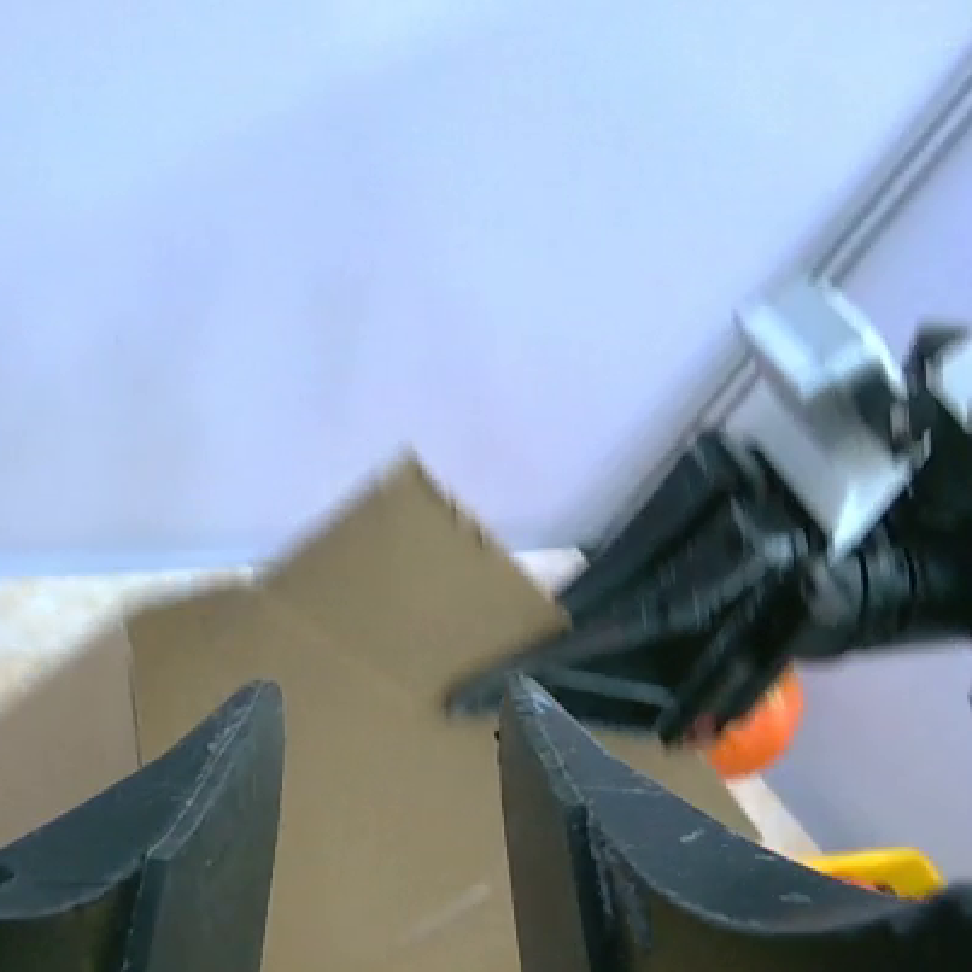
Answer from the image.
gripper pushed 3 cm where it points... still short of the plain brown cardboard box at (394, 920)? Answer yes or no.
yes
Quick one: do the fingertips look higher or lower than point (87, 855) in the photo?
higher
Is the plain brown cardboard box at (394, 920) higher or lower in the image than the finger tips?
lower
